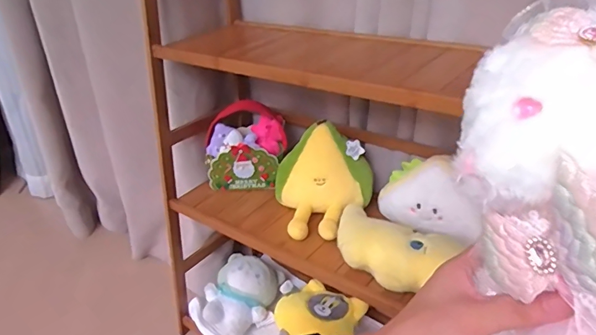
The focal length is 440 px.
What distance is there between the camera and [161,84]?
88.6 cm

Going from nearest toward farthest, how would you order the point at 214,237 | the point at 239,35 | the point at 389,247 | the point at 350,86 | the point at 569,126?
the point at 569,126, the point at 350,86, the point at 389,247, the point at 239,35, the point at 214,237

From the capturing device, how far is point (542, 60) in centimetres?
24.6

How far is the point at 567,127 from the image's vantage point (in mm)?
232

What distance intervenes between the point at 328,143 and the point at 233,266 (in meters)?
0.473

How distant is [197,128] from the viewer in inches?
38.43

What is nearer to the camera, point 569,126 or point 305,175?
point 569,126

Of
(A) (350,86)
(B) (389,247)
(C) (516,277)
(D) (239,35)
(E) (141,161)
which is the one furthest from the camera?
(E) (141,161)

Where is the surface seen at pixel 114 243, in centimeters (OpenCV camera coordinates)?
(-64.0, 26.7, 150.4)

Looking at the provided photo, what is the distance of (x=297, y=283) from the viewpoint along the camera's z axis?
1.136 meters

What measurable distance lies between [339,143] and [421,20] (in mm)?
256

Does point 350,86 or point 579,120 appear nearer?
point 579,120

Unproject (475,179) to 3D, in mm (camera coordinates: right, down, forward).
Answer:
(101, 7, 257)

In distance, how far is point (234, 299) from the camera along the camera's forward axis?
109.6 centimetres

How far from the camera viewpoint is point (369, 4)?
0.825 metres

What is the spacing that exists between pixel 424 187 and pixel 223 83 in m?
0.501

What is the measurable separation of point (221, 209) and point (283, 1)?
456 millimetres

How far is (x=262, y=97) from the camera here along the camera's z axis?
3.552 feet

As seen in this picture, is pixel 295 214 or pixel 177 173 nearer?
pixel 295 214

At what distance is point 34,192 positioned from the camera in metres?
1.788

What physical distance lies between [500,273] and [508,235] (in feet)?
0.081

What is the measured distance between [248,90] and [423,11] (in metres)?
0.444

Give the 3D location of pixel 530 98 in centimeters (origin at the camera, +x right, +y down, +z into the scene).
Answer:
(12.5, -3.7, 24.6)
